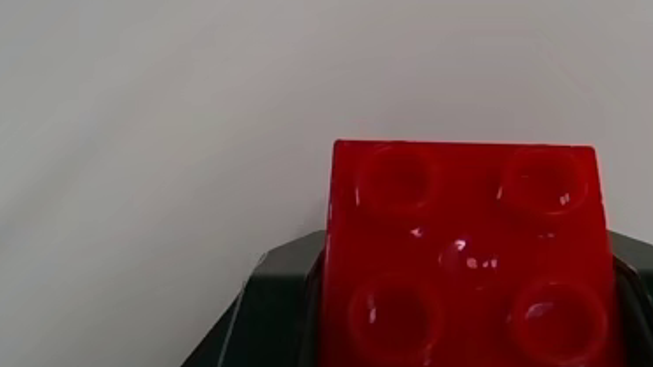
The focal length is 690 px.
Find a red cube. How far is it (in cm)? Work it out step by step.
Location: (473, 346)
Endpoints: (322, 306), (617, 306)
Apparent size = 617 - 322 = 295 px
Actual size ~ 3.1 cm
Depth = focal length * actual size / apparent size = 690 * 3.1 / 295 = 7.3 cm
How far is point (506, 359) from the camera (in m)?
0.070
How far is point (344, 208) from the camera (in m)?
0.077
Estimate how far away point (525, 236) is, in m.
0.076
